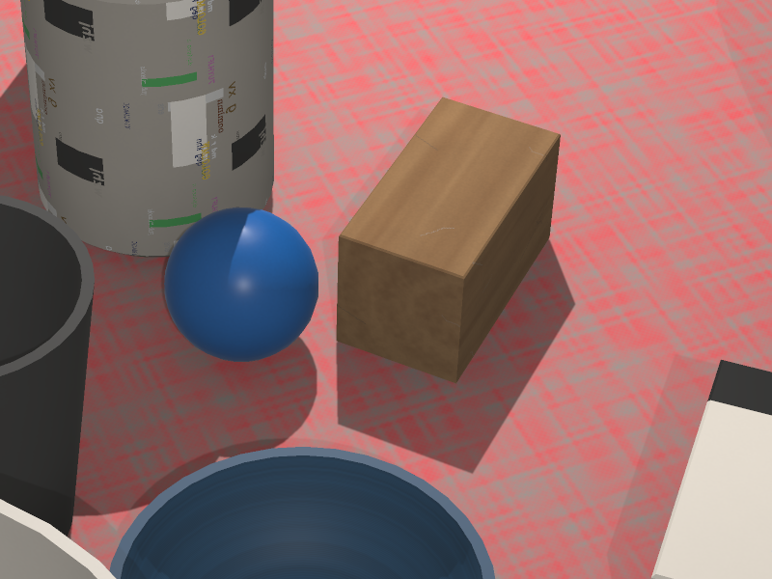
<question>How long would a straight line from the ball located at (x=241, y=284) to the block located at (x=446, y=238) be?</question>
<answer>0.057 m</answer>
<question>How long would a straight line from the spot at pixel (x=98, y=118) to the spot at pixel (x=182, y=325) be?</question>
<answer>0.062 m</answer>
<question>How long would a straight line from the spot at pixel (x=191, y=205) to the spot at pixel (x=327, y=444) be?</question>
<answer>0.084 m</answer>
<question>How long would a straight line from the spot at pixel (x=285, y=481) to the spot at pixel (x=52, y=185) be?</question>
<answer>0.136 m</answer>
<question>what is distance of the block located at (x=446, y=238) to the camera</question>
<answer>0.619 m</answer>
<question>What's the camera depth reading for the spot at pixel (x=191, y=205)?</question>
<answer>0.652 m</answer>
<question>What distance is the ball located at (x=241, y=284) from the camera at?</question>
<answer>0.610 m</answer>
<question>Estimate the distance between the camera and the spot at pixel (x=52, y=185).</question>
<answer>0.662 m</answer>
